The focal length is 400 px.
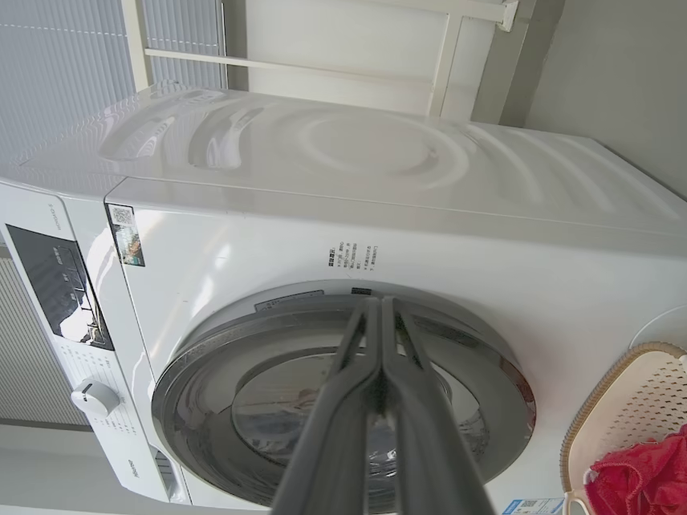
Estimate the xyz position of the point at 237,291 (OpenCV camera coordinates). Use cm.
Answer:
(-11.4, 3.7, 42.7)

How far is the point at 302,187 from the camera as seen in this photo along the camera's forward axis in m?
0.44

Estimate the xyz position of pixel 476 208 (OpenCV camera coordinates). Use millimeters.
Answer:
(146, -55, 431)

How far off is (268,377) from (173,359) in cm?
11.9

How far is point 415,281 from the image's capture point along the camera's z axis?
1.349 ft

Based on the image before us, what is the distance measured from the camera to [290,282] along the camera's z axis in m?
0.42

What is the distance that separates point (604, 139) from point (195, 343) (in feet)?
2.60

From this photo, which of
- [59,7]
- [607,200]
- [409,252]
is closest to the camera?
[409,252]

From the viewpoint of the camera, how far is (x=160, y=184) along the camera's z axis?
414mm

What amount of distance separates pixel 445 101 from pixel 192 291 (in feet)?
3.66

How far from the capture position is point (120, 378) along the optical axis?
499mm

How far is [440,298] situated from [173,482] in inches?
20.00

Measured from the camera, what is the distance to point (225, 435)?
542 millimetres

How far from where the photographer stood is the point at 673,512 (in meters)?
0.36

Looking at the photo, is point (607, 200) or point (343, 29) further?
point (343, 29)

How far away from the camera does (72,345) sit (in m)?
0.47

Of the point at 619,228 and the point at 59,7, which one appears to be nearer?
the point at 619,228

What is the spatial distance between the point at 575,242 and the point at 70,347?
0.58 metres

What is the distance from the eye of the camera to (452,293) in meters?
0.42

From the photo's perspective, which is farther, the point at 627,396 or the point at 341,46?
the point at 341,46

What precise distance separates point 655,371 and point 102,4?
1467 millimetres

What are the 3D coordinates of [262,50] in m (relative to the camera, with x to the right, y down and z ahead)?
(-0.236, -0.603, 1.196)

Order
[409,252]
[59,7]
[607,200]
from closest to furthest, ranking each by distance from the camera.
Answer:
1. [409,252]
2. [607,200]
3. [59,7]
